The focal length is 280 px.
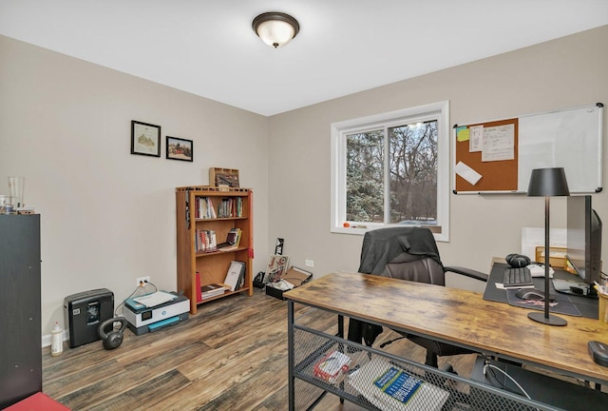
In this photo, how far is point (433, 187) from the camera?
3080 millimetres

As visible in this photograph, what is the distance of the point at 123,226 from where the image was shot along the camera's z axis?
2.92 meters

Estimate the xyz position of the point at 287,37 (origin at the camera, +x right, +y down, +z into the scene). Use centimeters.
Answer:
(-12, -126, 213)

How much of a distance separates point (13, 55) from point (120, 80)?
755mm

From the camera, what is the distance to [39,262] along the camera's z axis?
1.71m

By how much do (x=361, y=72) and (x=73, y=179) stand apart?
294 cm

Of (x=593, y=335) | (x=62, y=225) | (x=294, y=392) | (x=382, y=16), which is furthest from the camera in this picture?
(x=62, y=225)

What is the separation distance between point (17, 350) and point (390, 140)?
141 inches

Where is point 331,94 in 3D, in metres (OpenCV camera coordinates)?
(0.34, -1.38, 3.54)

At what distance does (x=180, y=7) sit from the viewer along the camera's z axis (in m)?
1.92

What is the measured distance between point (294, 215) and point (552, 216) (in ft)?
9.20

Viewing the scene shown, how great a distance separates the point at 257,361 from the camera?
2.25m

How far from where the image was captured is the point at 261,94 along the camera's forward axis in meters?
3.51

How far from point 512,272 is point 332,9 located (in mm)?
2127

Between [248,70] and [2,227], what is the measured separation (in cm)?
226

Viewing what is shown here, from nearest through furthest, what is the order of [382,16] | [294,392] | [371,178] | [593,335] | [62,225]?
1. [593,335]
2. [294,392]
3. [382,16]
4. [62,225]
5. [371,178]

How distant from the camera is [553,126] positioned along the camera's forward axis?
234 centimetres

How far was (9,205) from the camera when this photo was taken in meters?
1.68

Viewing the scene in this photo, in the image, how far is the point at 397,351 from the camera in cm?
236

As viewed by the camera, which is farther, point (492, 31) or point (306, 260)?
point (306, 260)

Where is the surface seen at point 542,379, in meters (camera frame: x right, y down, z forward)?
(0.94, 0.68, 1.12)

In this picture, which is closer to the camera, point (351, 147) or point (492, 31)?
point (492, 31)

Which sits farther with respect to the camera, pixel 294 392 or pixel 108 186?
pixel 108 186
